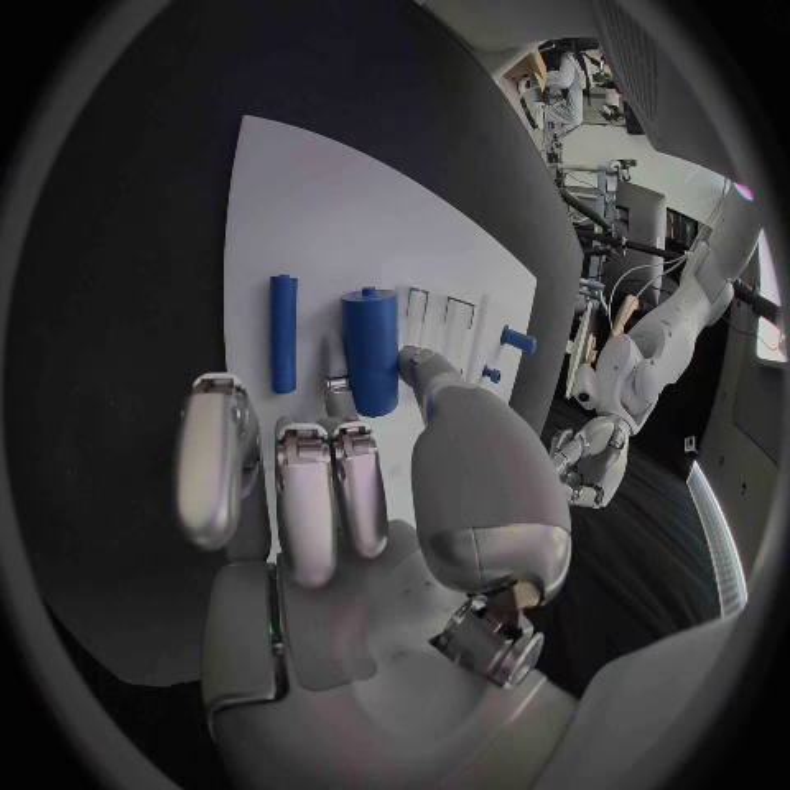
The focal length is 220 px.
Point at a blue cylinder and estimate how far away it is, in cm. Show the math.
Pixel: (369, 349)
Opposite edges: (344, 353), (397, 353)
Size in the image = 397 - 344 = 53 px
True size ≈ 3.1 cm
Depth = focal length * true size / size in the image = 220 * 3.1 / 53 = 12.9 cm
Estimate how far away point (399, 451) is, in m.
0.201
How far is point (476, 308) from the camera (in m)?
0.214
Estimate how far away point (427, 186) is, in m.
0.141
